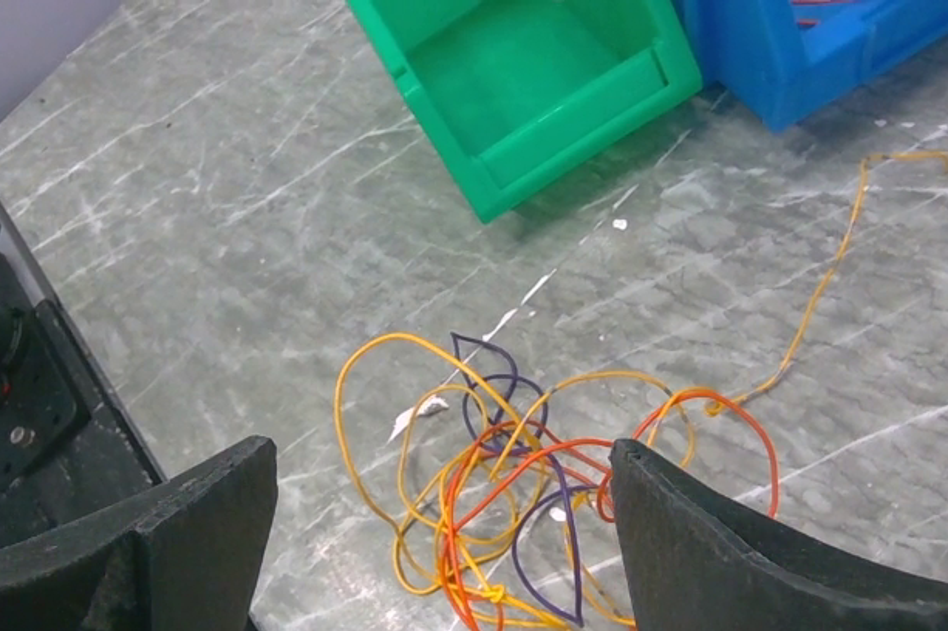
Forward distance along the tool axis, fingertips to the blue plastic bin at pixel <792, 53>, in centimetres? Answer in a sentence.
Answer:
The remaining forward travel before the fingers are even with the blue plastic bin at pixel <792, 53> is 17.8 cm.
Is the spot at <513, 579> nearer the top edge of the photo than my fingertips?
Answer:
No.
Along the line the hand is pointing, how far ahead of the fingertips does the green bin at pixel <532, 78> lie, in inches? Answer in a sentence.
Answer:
The green bin at pixel <532, 78> lies ahead of the gripper tips, along the gripper axis, by 11.3 in.
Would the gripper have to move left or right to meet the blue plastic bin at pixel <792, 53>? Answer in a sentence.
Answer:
Measured against the claw, the blue plastic bin at pixel <792, 53> lies right.
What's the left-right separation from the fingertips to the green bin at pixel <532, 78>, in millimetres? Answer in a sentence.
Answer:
The side-to-side move that centers the gripper on the green bin at pixel <532, 78> is 43 mm to the right.
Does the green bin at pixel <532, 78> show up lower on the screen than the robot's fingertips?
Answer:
No.
